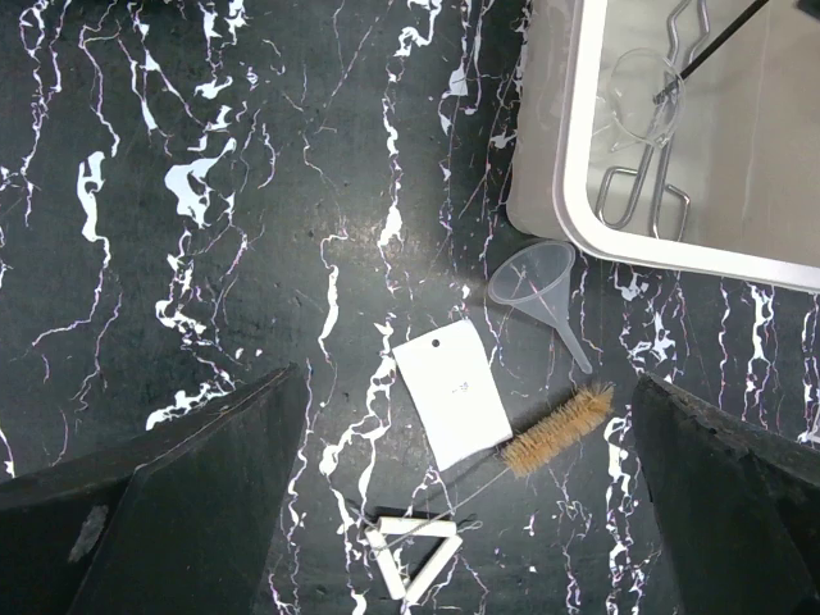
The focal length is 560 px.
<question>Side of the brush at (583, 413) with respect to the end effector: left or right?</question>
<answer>right</answer>
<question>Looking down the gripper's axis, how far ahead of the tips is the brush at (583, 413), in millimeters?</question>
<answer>122</answer>
